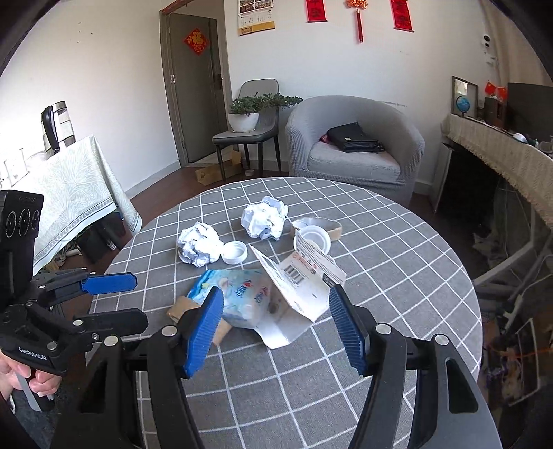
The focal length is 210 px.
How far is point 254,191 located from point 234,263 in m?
0.18

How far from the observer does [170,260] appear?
0.25 m

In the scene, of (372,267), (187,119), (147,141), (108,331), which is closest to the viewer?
(108,331)

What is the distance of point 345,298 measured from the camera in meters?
0.10

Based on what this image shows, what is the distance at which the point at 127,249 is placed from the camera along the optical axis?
0.884 feet

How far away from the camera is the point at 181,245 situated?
22.5 cm

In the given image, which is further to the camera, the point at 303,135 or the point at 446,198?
the point at 446,198

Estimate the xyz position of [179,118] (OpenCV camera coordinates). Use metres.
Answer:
(-1.116, -1.324, 2.003)

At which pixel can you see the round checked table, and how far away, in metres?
(397, 276), 0.201 metres

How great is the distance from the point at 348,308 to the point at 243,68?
1.92 m

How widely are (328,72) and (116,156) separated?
199.2cm

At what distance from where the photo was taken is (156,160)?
198.1 cm

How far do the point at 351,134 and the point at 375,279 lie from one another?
119.4cm

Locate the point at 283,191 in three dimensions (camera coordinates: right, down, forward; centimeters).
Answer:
(1.3, -7.4, 36.9)

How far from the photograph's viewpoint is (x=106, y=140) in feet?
4.45

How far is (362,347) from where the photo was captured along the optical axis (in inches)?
2.59

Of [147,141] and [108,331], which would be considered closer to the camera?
[108,331]

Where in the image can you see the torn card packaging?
[304, 276]

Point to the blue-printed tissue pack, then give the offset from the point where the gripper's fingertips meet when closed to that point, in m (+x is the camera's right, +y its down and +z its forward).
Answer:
(238, 297), offset (-0.031, 0.015, 0.035)

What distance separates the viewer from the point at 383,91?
1100 mm
